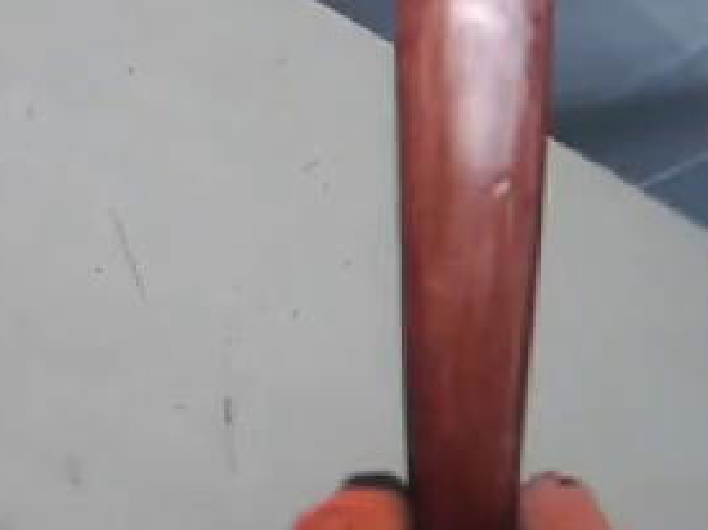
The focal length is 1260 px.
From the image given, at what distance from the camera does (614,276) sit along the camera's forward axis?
1.977ft

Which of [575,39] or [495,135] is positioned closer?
[495,135]

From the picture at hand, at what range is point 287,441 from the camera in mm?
404

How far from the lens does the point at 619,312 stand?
59.6 cm

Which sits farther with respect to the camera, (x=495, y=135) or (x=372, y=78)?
(x=372, y=78)

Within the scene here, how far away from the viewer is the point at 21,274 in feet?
1.150

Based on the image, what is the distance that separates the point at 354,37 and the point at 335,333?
0.132 metres

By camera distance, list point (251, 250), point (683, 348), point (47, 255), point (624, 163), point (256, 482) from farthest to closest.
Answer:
point (624, 163) → point (683, 348) → point (251, 250) → point (256, 482) → point (47, 255)

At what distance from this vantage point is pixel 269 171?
0.439 m

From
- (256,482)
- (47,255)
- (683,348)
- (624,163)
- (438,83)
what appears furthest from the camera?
(624,163)

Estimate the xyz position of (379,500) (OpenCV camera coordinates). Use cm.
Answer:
(0.2, 2.0, 10.8)

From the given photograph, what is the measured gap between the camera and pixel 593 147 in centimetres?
77.3

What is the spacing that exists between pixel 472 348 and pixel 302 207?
13.77 inches

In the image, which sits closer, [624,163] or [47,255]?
[47,255]

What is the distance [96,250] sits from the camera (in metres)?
0.372

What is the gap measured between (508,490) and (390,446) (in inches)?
13.37

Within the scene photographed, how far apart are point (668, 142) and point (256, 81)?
15.27 inches

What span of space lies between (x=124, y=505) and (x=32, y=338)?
5.1cm

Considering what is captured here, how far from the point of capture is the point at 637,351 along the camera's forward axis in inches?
23.48

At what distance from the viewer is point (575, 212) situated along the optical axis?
0.595 m

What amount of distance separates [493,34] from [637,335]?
528 mm

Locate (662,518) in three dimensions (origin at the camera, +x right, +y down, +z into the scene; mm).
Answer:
(139, 114, 564)

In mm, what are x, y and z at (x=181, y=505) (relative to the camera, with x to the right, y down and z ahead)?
(-48, 68, 365)
